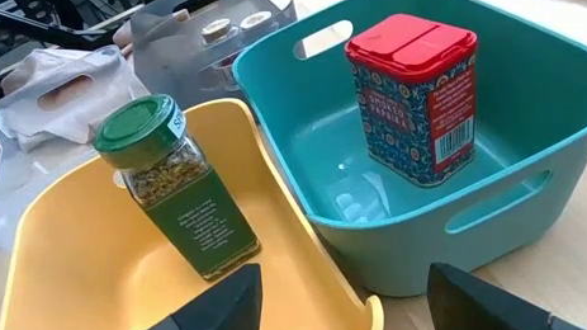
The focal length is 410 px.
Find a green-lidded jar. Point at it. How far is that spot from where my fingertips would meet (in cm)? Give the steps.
Where the fingertips would meet: pixel (346, 281), depth: about 10.9 cm
Green-lidded jar: pixel (147, 146), depth: about 19.1 cm
Forward = object depth - fingertip depth = 19.1 - 10.9 = 8.2 cm
Right of the fingertips: about -8.5 cm
Down from the fingertips: about -4.9 cm
Straight-line distance = sqrt(forward^2 + right^2 + down^2) = sqrt(8.2^2 + (-8.5)^2 + (-4.9)^2) = 12.8 cm
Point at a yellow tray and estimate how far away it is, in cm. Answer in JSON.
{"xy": [99, 277], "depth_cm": 26.7}
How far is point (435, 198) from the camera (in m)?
0.254
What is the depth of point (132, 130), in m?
0.196
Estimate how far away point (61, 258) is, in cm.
23.7
